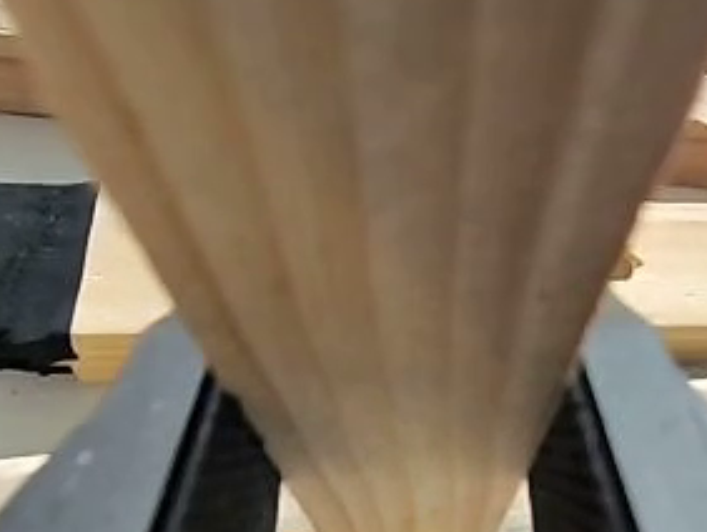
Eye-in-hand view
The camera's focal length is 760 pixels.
Prompt: Which one is closer up, the spot at pixel <445, 493> or the spot at pixel <612, 224>?
Response: The spot at pixel <612, 224>

Prompt: Which one is less deep in the scene, the spot at pixel <653, 468> or the spot at pixel <104, 342>?
Response: The spot at pixel <653, 468>

Prompt: How much distance separates the camera from the spot at pixel <470, 407>?
Response: 6.6cm

Prompt: What's the camera's distance to the spot at pixel <695, 212>?
Response: 15.9cm

Prompt: depth from camera for the spot at pixel <374, 360>
Response: 6.0cm

